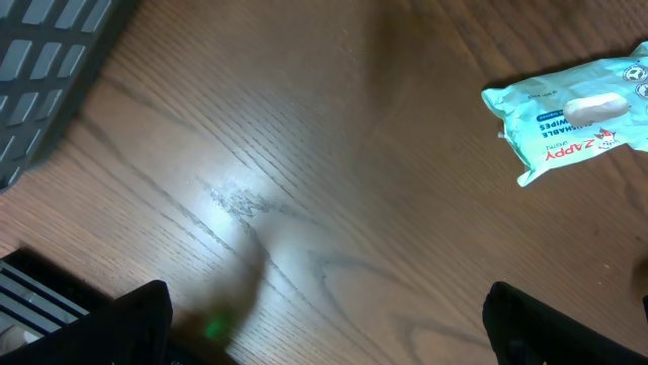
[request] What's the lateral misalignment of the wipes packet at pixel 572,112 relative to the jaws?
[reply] right: 18.1 centimeters
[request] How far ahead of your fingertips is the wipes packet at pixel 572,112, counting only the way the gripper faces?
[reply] 16.7 centimeters
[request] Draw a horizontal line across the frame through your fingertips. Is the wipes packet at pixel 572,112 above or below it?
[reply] above
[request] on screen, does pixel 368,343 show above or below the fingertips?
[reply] below
